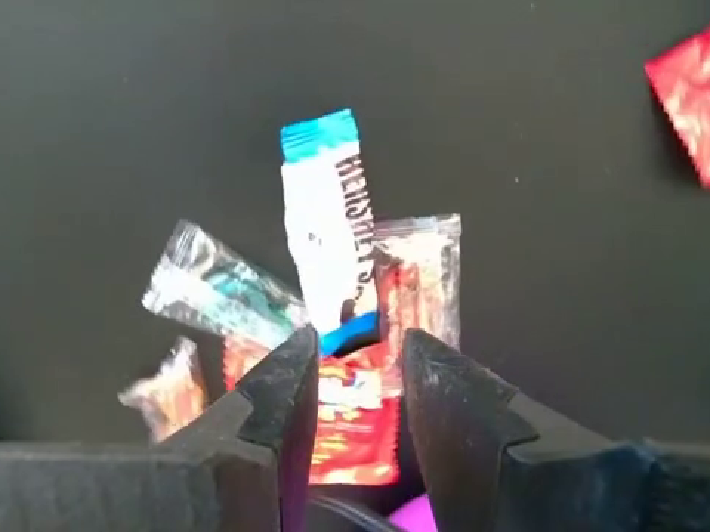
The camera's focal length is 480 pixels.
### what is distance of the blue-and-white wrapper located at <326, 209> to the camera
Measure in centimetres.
18.3 centimetres

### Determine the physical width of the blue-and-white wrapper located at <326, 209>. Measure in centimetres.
3.4 centimetres

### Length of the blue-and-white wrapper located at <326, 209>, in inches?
3.2 inches

